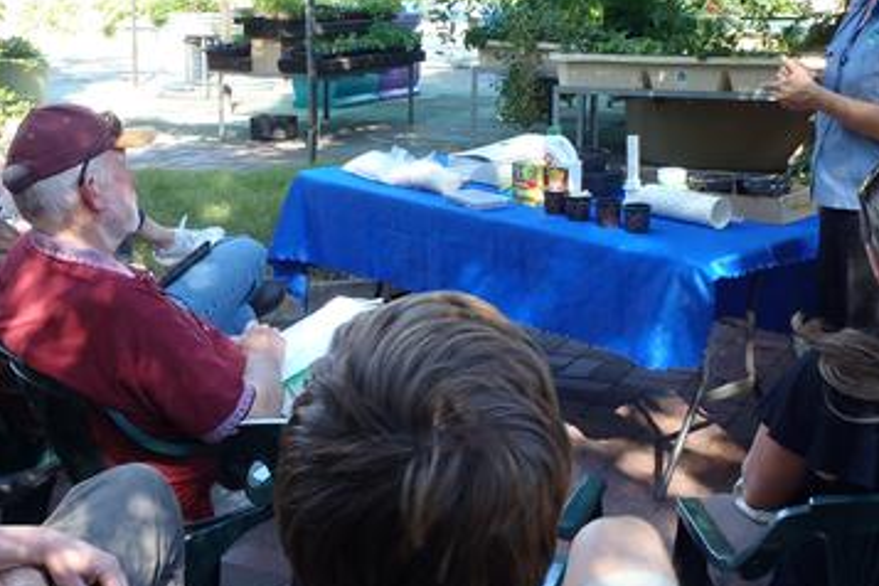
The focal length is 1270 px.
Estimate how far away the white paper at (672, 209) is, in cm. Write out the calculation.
Opposite edges: (626, 193), (732, 215)
Real size ≈ 33.7 cm
Size in the image = √((732 − 626)² + (215 − 193)²) = 108 px
Depth = focal length × real size / size in the image = 1270 × 33.7 / 108 = 396.3 cm
